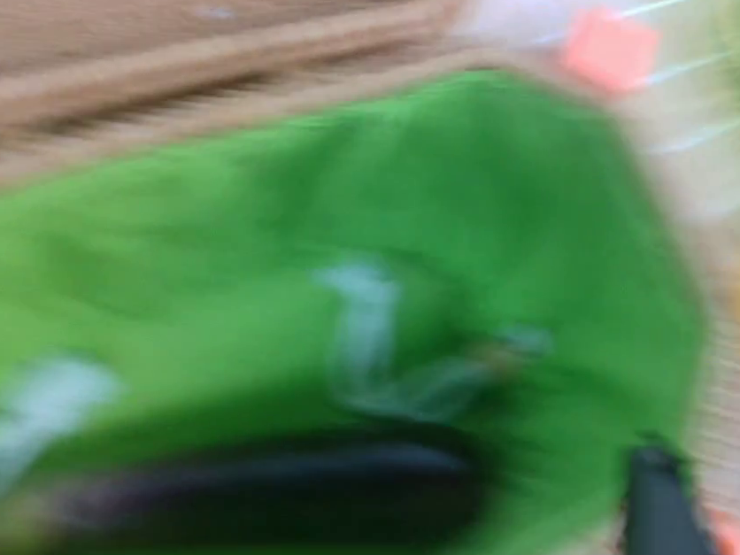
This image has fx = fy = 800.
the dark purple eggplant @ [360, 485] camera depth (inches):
10
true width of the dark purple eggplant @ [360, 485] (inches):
1
